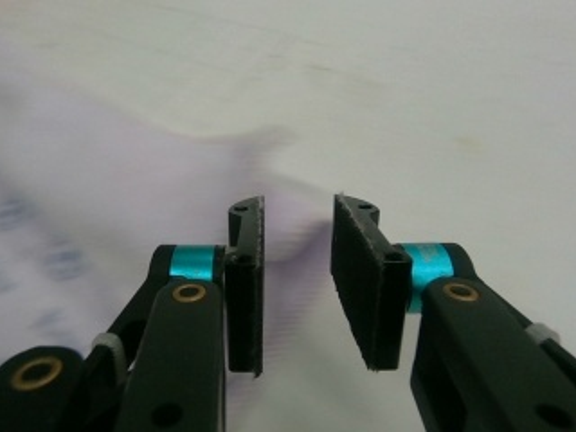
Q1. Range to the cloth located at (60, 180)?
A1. roughly 0.198 m

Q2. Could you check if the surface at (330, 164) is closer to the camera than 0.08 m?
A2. no

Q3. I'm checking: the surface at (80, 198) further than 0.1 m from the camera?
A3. yes

